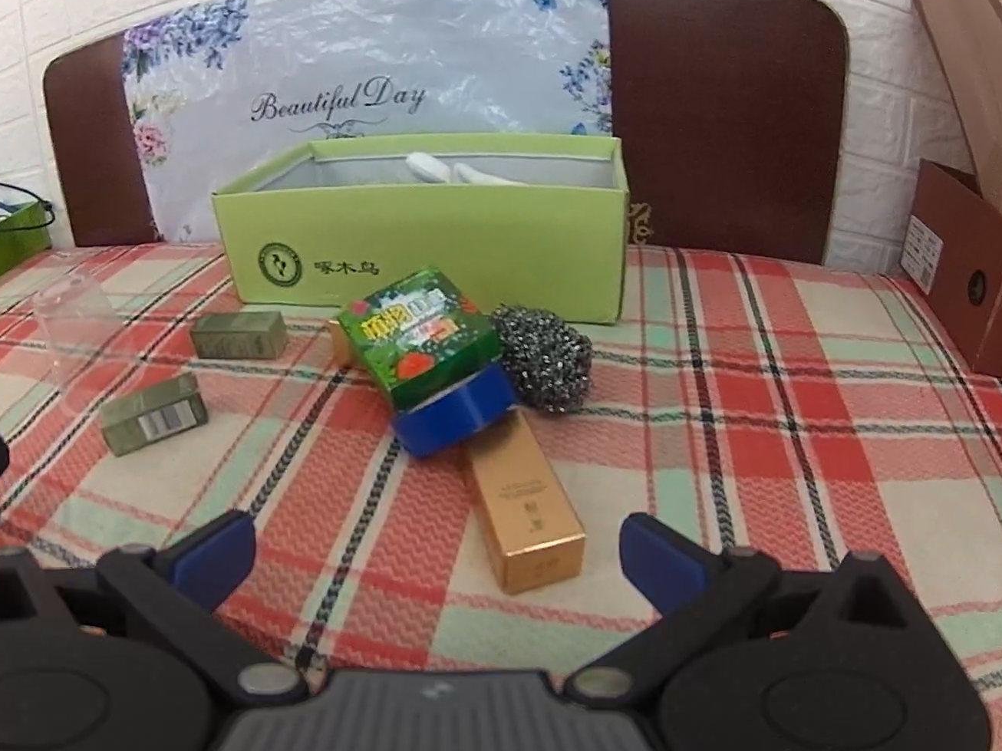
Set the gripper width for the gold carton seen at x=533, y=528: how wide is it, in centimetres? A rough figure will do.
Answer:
About 3 cm.
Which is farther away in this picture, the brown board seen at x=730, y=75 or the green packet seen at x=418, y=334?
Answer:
The brown board.
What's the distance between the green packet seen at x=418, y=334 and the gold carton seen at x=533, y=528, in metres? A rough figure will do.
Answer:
About 0.12 m.
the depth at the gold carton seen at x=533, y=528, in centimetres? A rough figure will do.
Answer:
About 20 cm.
